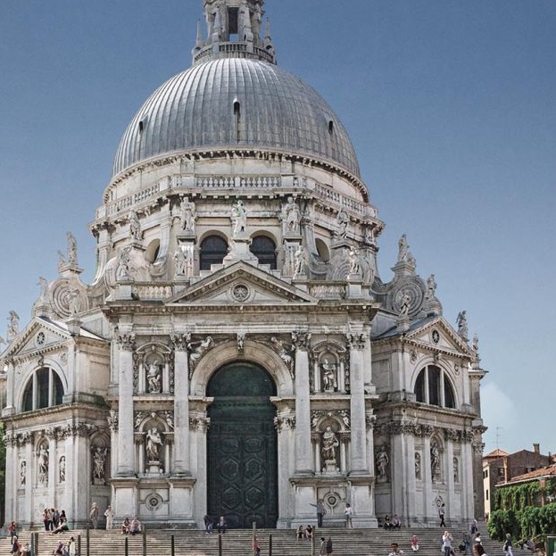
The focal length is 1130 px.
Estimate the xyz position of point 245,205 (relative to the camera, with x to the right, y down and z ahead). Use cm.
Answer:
(-143, -320, 5016)

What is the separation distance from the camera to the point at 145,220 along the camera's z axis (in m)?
51.8

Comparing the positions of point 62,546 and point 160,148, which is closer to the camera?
point 62,546

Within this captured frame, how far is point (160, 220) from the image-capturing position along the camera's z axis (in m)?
50.9

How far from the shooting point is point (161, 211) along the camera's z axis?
167 ft

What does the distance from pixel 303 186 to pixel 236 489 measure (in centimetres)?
1467

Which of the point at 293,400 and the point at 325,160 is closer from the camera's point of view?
the point at 293,400

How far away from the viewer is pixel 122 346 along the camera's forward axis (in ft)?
140

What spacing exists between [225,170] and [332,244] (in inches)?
231

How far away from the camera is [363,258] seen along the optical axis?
2074 inches

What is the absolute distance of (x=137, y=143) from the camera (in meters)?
54.0

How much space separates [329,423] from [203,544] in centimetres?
769

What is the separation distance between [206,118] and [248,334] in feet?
44.6

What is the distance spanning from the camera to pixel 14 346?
49240mm

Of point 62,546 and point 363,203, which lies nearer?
point 62,546

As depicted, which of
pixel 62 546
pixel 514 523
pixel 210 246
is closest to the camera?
pixel 62 546

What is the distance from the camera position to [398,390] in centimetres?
4731

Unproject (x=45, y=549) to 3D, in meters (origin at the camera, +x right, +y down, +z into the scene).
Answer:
(-8.05, 9.38, 38.82)

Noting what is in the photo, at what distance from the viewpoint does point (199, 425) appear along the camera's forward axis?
4244 cm

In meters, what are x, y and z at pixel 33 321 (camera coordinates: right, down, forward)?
(-10.46, 1.87, 48.18)

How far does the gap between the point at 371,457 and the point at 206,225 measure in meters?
13.3

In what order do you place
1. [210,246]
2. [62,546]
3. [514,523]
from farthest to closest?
[514,523], [210,246], [62,546]

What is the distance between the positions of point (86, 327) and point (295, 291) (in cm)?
1072
